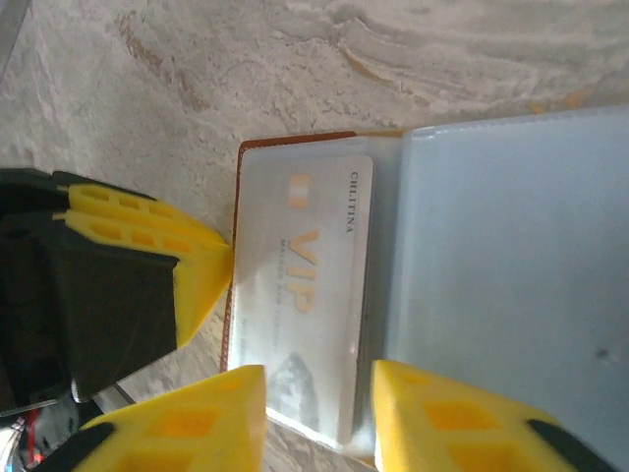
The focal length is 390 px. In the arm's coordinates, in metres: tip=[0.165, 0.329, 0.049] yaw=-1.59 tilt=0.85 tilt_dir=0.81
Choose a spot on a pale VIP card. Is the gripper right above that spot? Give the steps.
Pale VIP card: at (305, 285)
Going straight down, the gripper lands at: (368, 364)
Error right in the image ≈ -0.021 m
Error up in the image ≈ 0.023 m
Image right, in the arm's axes = (cos(yaw), sin(yaw)) = (cos(-1.59), sin(-1.59)) = (-0.019, -1.000)
Image up, in the arm's axes = (-sin(yaw), cos(yaw)) = (1.000, -0.019)
Move = error right × image right + error up × image up = -0.021 × (-0.019, -1.000) + 0.023 × (1.000, -0.019) = (0.023, 0.021) m
Target = tip + move = (0.165, 0.329) + (0.023, 0.021) = (0.188, 0.350) m
Length of the move = √(0.023² + 0.021²) = 0.031 m
Lined up (within 0.02 m)? 0.031 ≥ 0.02, so no
